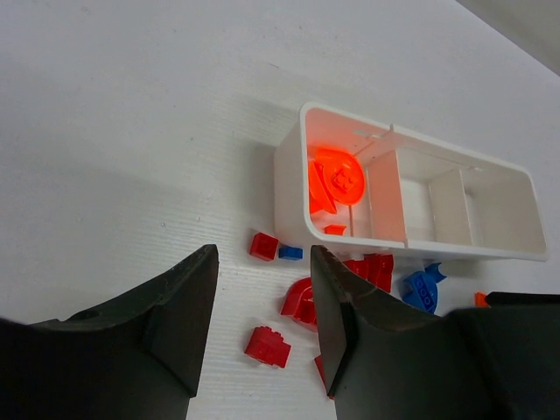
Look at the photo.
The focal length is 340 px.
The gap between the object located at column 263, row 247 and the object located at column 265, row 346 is 1.8 inches.
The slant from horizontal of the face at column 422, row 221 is 2°.
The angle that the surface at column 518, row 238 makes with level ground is 88°.
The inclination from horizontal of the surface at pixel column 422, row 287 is 3°.
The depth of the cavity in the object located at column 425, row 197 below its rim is 2.3 inches.
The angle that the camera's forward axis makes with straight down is 32°.
